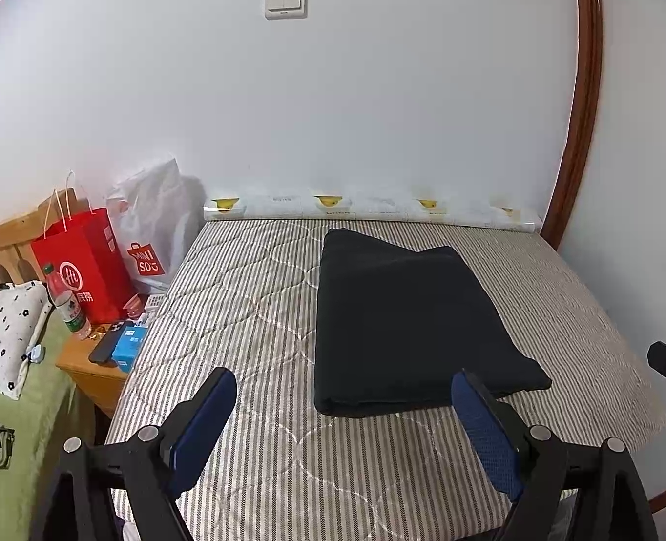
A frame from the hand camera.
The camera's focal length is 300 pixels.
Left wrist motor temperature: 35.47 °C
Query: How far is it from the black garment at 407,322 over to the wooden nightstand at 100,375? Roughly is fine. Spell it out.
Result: sixty-four centimetres
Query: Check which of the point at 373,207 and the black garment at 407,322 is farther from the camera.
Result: the point at 373,207
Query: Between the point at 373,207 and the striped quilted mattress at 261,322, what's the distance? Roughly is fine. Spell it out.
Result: thirty-nine centimetres
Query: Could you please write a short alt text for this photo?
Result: Two robot gripper arms reach over a striped quilted surface with a dark folded cloth on it, beside a small wooden nightstand holding bags and a bottle.
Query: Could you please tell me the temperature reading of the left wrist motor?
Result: 35.47 °C
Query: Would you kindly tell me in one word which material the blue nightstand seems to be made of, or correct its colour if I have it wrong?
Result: Brown
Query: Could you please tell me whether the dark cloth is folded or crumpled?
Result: The dark cloth is folded and lying flat.
